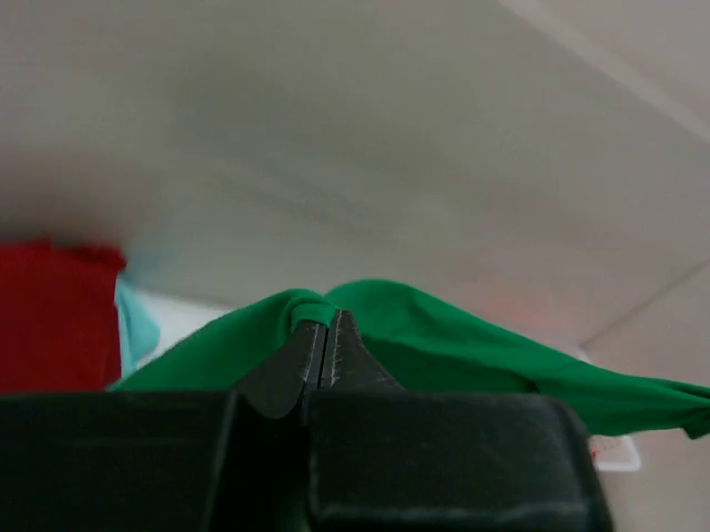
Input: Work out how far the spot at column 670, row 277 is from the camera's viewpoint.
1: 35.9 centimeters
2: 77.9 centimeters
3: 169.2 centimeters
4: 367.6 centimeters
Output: 2
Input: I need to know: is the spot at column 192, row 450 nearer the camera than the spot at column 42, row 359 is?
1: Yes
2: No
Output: 1
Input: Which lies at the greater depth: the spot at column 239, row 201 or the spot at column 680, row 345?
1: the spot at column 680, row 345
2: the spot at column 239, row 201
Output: 1
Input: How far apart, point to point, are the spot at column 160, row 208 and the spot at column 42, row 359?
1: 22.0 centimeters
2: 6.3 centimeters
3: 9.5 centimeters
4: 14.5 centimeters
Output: 1
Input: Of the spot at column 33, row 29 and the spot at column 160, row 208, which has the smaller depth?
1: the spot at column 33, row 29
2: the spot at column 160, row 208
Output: 1
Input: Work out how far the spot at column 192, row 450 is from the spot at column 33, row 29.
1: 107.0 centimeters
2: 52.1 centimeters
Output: 2
